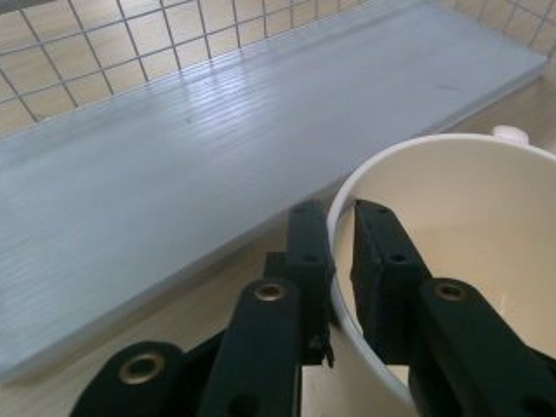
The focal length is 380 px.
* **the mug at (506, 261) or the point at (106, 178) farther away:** the point at (106, 178)
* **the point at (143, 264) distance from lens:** 18.7 cm
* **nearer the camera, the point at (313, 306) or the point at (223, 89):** the point at (313, 306)
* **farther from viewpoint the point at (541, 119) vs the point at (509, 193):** the point at (541, 119)
